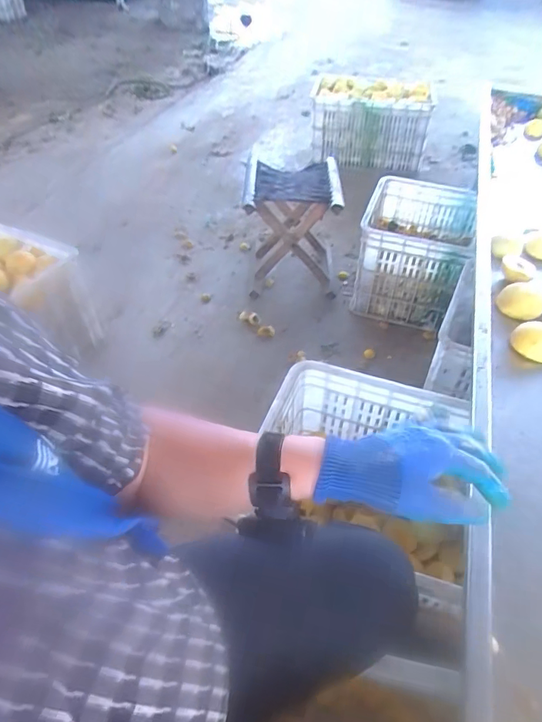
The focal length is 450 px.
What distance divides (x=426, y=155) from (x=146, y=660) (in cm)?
260.1

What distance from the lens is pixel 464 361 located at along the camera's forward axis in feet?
3.013

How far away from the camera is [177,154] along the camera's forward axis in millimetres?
2390

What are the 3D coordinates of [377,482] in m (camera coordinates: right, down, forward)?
(0.088, 0.102, 0.360)

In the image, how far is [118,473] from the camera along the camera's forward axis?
0.295 metres

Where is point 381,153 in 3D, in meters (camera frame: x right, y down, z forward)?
(0.514, -0.939, 2.189)

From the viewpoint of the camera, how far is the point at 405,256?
124.4 cm

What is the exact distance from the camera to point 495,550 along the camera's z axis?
458mm

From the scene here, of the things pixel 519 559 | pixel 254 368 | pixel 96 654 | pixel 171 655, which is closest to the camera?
pixel 96 654

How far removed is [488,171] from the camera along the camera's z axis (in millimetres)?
1191

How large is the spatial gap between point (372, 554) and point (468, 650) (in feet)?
0.402

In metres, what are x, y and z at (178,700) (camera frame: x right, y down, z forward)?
(-0.050, 0.184, 0.226)

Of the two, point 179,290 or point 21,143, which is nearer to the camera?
point 179,290

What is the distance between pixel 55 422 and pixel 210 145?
2.618 metres

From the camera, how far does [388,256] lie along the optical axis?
49.77 inches

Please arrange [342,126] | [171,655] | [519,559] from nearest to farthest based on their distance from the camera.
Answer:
[171,655] → [519,559] → [342,126]

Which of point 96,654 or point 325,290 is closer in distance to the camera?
point 96,654

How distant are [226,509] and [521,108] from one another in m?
1.674

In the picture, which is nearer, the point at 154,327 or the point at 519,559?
the point at 519,559

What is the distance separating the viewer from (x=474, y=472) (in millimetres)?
375

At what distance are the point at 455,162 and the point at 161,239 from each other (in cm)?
150.6

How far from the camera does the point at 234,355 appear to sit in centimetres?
134.9

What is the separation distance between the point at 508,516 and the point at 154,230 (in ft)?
5.628
